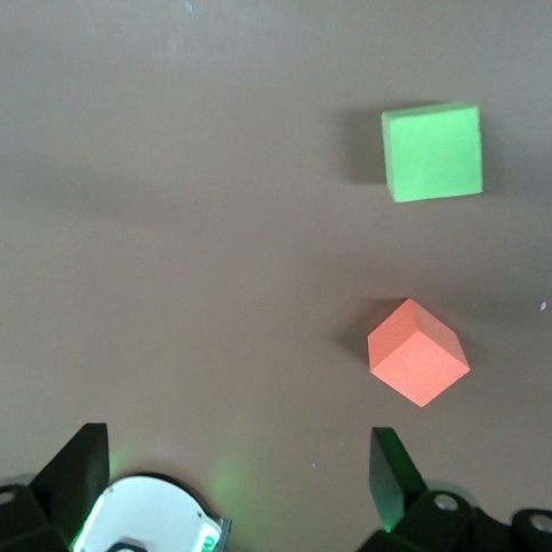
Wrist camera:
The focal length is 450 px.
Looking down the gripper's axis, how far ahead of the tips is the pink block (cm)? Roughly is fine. 22 centimeters.
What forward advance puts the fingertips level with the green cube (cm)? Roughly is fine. 15 centimeters.
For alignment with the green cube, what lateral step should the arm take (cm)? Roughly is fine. 12 centimeters right.
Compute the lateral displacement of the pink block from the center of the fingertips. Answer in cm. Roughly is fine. 14 centimeters right.
